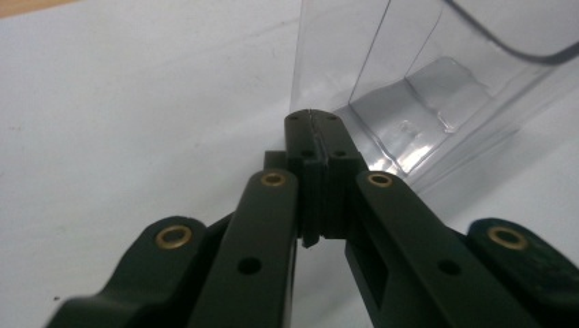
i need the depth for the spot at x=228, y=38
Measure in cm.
18.1
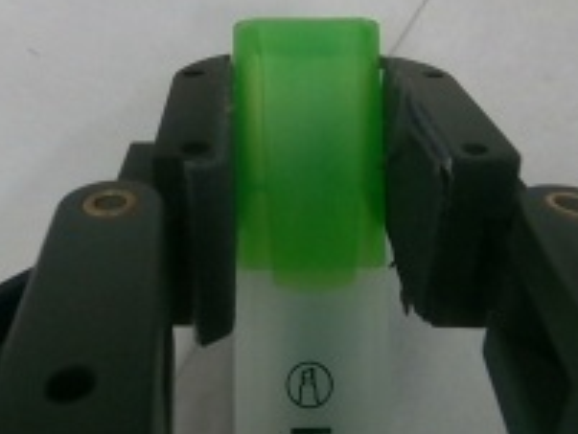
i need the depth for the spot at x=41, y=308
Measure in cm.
6.1
